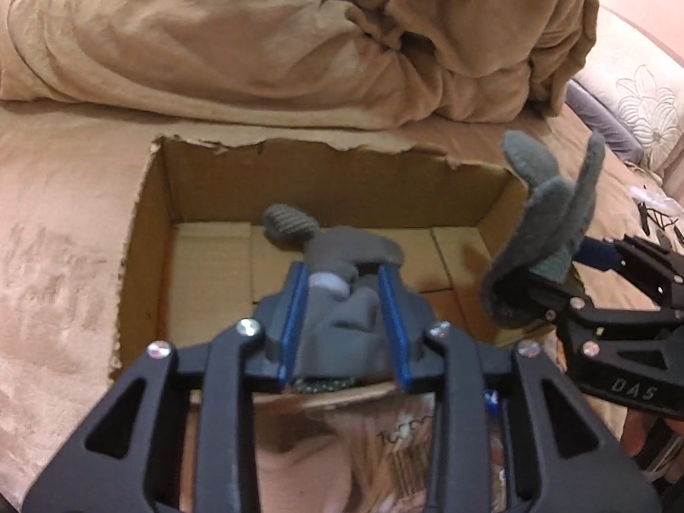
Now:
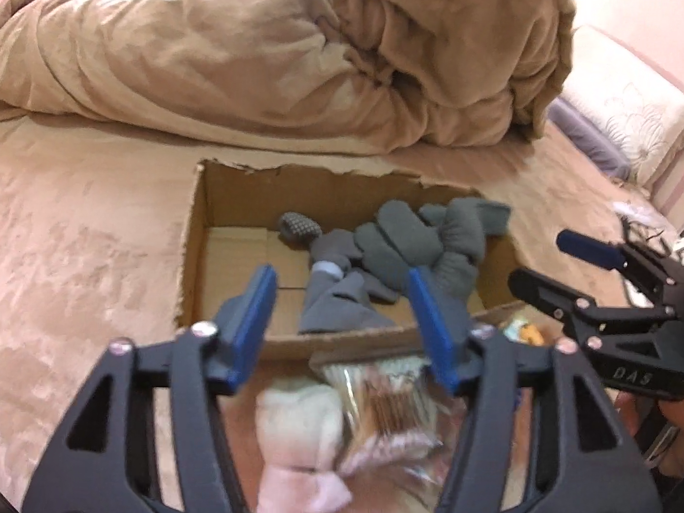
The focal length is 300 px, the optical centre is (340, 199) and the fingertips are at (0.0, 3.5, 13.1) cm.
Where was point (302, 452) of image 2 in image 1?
out of view
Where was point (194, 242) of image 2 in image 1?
[152, 244]
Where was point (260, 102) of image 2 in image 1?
[245, 68]
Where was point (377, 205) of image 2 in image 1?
[391, 191]
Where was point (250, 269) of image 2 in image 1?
[231, 274]
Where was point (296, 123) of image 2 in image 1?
[288, 92]
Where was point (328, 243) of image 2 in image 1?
[328, 245]
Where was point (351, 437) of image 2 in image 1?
[361, 499]
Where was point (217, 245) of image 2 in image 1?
[186, 245]
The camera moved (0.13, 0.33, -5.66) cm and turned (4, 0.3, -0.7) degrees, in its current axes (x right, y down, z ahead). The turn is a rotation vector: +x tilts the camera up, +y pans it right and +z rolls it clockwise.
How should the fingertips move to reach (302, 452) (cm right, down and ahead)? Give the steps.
Same point in image 1: out of view, so can't triangulate
Depth by eye ~ 11.3 cm
Right of the camera ~ -1.9 cm
Down from the camera ~ 13.1 cm
Offset = (right, down, depth) - fingertips = (-1.9, 13.1, 11.3) - (0.0, 3.5, 13.1) = (-1.9, 9.6, -1.8) cm
Between the fingers? no
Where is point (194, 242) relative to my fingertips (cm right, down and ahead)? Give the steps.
Same point in image 1: (152, 244)
Lens distortion: too large to triangulate
Depth by eye ~ 17.8 cm
Right of the camera ~ -9.5 cm
Down from the camera ~ 2.8 cm
Offset = (right, down, depth) - fingertips = (-9.5, 2.8, 17.8) - (0.0, 3.5, 13.1) = (-9.5, -0.7, 4.7) cm
Between the fingers? no
